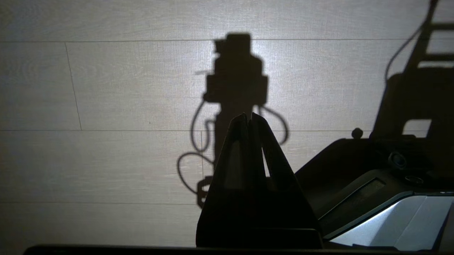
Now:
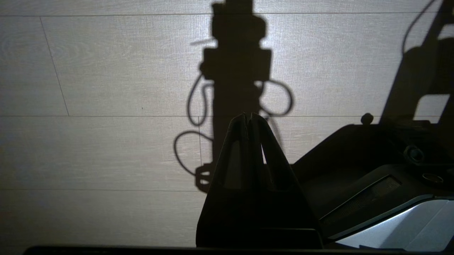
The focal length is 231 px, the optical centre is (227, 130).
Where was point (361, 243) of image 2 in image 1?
[353, 242]
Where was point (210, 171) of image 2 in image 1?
[212, 184]
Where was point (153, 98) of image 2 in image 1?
[160, 113]
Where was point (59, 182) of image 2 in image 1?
[66, 195]
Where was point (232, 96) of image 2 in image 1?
[232, 112]
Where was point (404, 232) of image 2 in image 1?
[391, 228]
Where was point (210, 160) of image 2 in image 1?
[211, 173]
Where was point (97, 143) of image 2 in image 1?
[105, 156]
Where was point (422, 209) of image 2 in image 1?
[405, 205]
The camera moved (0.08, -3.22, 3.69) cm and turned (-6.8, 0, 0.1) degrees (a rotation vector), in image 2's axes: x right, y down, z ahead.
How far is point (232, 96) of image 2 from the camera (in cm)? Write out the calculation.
Match in image 1: (232, 112)
Lens distortion: small
With the camera's turn undone = (232, 112) rotated by (6.8, 0, -0.1) degrees = (232, 84)
Shift in y = 84 - 96 = -12 px
Pixels from centre = 84 - 130 = -46 px
Depth = (focal length · move down - pixels from centre · move ahead) / shift = (231 · (-3.22) - (-46) · 3.69) / (-12) = (-743.82 - (-169.74)) / (-12) = -574.08 / (-12) = 47.8 cm
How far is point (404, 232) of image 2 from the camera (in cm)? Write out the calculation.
Match in image 1: (391, 228)
Lens distortion: small
With the camera's turn undone = (391, 228) rotated by (6.8, 0, -0.1) degrees = (384, 197)
Shift in y = 197 - 232 = -35 px
Pixels from centre = 197 - 130 = 67 px
Depth = (focal length · move down - pixels from centre · move ahead) / shift = (231 · (-3.22) - 67 · 3.69) / (-35) = (-743.82 - 247.23) / (-35) = -991.05 / (-35) = 28.3 cm
